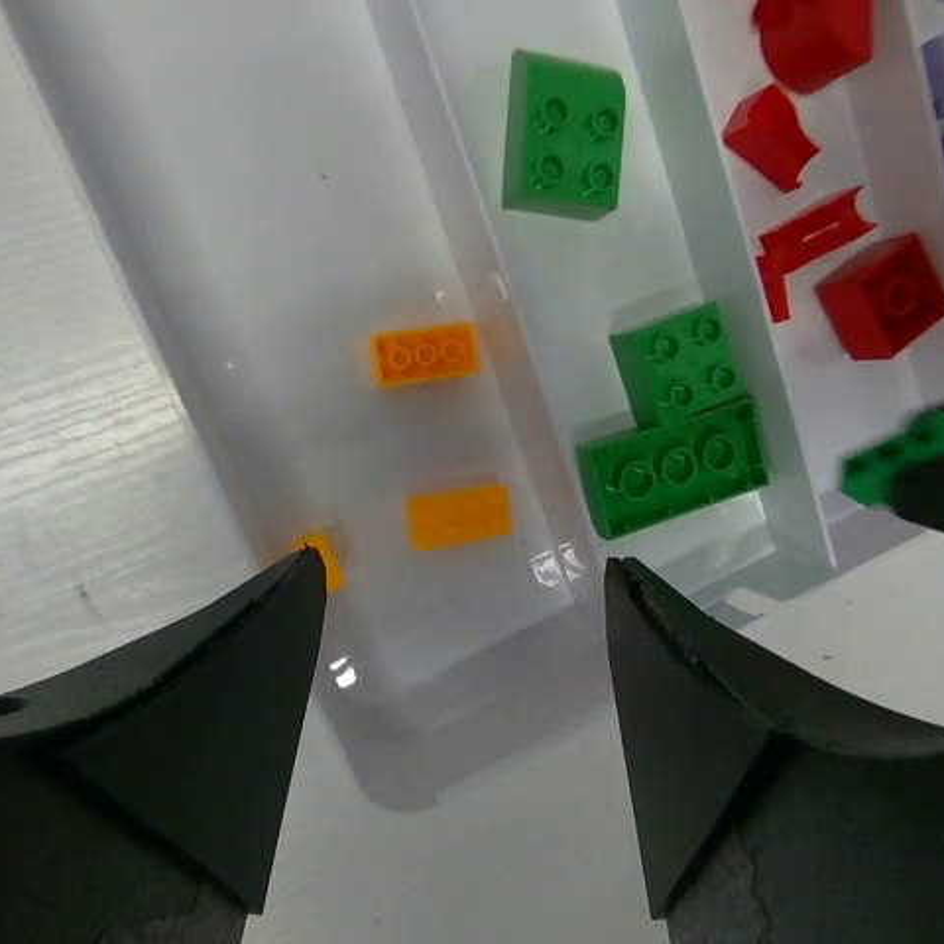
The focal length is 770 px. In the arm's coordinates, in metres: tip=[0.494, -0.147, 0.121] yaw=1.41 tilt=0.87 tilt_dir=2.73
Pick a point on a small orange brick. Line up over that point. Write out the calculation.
Small orange brick: pixel (419, 354)
Spot straight below the gripper: (388, 516)
Error right in the picture ≈ 0.008 m
Error up in the picture ≈ 0.051 m
Picture right, in the arm's axes = (cos(yaw), sin(yaw)) = (cos(1.41), sin(1.41)) = (0.160, 0.987)
Picture up, in the arm's axes = (-sin(yaw), cos(yaw)) = (-0.987, 0.160)
Move = error right · picture right + error up · picture up = 0.008 · (0.160, 0.987) + 0.051 · (-0.987, 0.160) = (-0.049, 0.016) m
Target = tip + move = (0.494, -0.147) + (-0.049, 0.016) = (0.445, -0.131) m
Distance to move = √((-0.049)² + 0.016²) = 0.052 m
Lined up already (within 0.02 m)? 0.052 ≥ 0.02, so no
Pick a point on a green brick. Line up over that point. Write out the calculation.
Green brick: pixel (567, 107)
Spot straight below the gripper: (388, 516)
Error right in the picture ≈ 0.048 m
Error up in the picture ≈ 0.123 m
Picture right, in the arm's axes = (cos(yaw), sin(yaw)) = (cos(1.41), sin(1.41)) = (0.160, 0.987)
Picture up, in the arm's axes = (-sin(yaw), cos(yaw)) = (-0.987, 0.160)
Move = error right · picture right + error up · picture up = 0.048 · (0.160, 0.987) + 0.123 · (-0.987, 0.160) = (-0.114, 0.067) m
Target = tip + move = (0.494, -0.147) + (-0.114, 0.067) = (0.380, -0.080) m
Distance to move = √((-0.114)² + 0.067²) = 0.132 m
Lined up already (within 0.02 m)? 0.132 ≥ 0.02, so no
